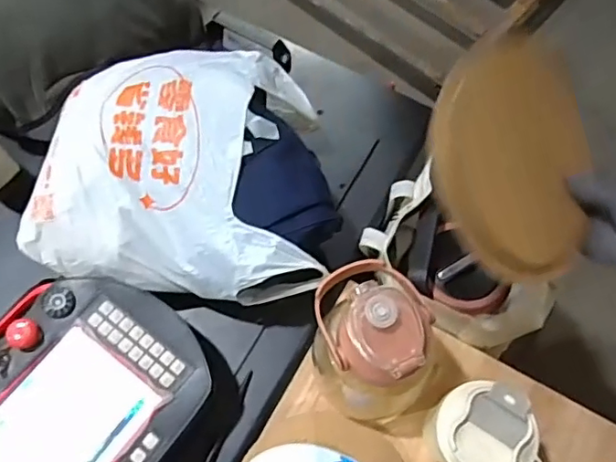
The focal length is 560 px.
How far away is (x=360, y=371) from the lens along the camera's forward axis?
50.5cm

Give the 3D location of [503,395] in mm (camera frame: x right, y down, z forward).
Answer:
(176, 149, 506)

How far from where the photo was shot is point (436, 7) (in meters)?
1.54

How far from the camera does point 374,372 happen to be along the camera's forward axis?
49.8cm

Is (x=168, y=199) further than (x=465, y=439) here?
Yes

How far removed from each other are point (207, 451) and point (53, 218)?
30.9cm

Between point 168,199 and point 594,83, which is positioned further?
point 594,83

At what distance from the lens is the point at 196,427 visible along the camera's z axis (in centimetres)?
63.6

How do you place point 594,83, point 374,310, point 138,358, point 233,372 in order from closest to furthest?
point 374,310
point 138,358
point 233,372
point 594,83

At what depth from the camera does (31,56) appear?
25.81 inches

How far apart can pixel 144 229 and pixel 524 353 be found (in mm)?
1023

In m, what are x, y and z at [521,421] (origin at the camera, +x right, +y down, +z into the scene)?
(0.191, 0.171, 0.503)

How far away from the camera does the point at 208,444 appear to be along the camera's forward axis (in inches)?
24.90

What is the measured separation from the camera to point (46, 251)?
624 millimetres

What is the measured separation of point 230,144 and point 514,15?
114.1 cm

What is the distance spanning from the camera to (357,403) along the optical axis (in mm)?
612

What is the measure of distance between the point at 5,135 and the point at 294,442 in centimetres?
55.8

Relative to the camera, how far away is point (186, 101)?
61.0 centimetres

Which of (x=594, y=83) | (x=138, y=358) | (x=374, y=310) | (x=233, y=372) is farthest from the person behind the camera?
(x=594, y=83)

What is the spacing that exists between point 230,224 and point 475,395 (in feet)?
0.95

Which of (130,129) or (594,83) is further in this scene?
(594,83)

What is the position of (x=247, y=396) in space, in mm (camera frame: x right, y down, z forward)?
(-70, 191, 647)

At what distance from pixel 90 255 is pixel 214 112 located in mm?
206
